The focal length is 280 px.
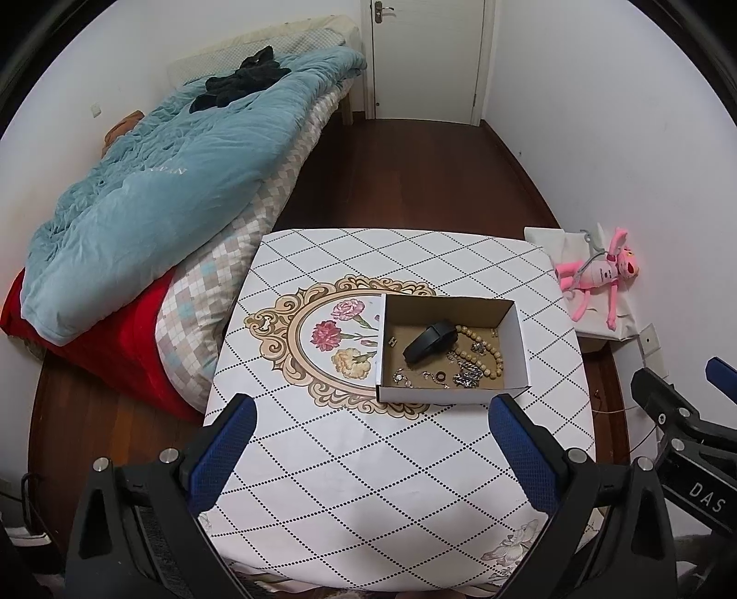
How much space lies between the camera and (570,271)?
0.730 metres

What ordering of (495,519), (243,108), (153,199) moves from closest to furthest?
(495,519) < (153,199) < (243,108)

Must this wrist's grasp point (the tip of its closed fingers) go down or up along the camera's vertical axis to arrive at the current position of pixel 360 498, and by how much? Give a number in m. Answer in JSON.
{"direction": "down", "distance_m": 0.183}

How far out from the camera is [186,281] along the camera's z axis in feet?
1.360

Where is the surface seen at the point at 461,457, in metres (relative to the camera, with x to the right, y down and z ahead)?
(0.111, 0.177, 0.300)

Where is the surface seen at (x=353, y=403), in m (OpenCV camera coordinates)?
(-0.021, 0.114, 0.343)

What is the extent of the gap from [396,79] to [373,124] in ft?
1.388

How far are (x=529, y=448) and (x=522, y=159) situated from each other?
69.53 inches

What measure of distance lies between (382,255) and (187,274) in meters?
0.348

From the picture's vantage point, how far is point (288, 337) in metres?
0.395

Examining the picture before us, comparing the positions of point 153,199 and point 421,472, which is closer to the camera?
point 421,472

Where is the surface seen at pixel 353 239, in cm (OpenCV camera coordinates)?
(-3.1, -13.1, 49.5)

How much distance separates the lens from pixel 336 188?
132.3cm

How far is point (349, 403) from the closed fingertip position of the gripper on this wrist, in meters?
0.229

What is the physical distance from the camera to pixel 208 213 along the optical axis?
1.409 ft

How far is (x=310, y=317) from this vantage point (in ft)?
1.349

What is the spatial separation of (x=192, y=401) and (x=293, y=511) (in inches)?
10.99

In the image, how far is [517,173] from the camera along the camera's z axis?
55.05 inches

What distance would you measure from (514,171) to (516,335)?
63.16 inches

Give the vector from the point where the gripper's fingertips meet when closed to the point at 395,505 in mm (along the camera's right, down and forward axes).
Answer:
(30, 190, 142)

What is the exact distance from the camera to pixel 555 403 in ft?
1.063

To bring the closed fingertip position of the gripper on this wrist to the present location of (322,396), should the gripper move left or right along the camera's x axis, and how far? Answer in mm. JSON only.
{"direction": "left", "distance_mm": 62}

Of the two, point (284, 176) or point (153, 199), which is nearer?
point (153, 199)

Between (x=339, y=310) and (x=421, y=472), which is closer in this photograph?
(x=421, y=472)

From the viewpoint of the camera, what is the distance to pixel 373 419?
1.087ft

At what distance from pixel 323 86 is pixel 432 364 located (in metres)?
1.270

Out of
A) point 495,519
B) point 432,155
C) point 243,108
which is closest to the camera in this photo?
point 495,519
